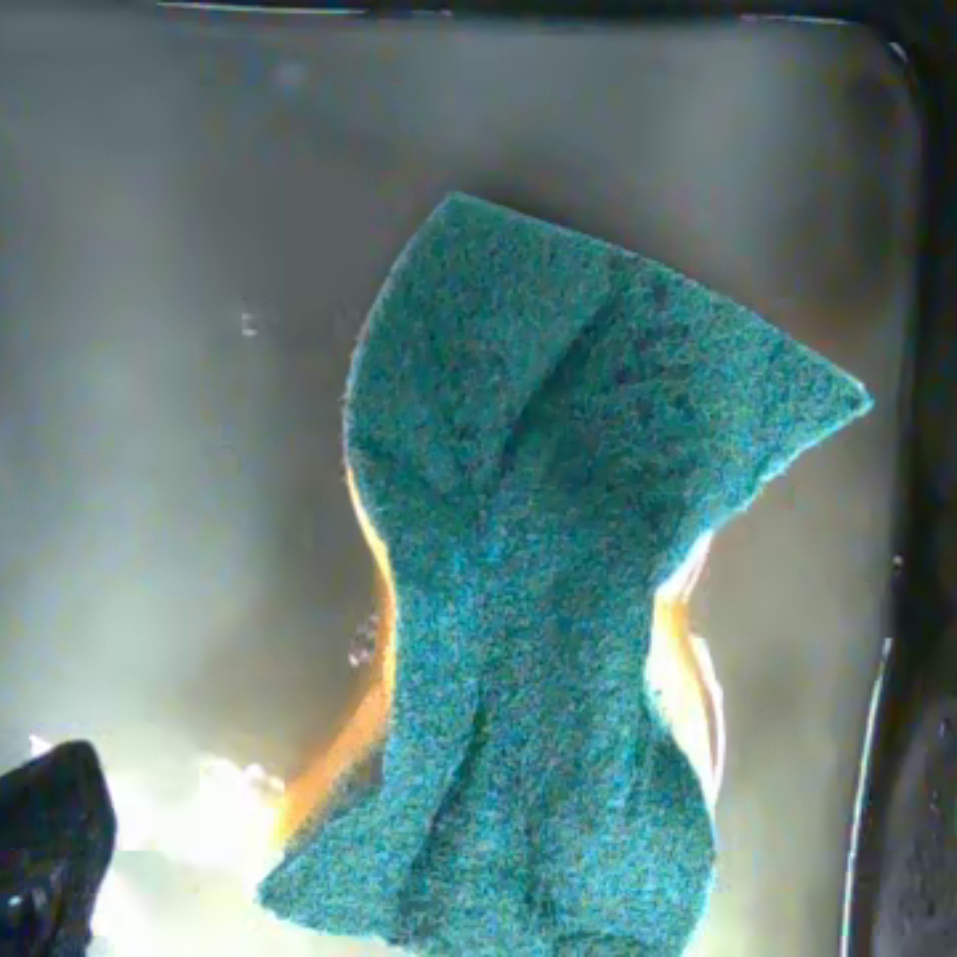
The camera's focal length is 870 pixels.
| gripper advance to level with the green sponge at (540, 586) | 3.7 cm |
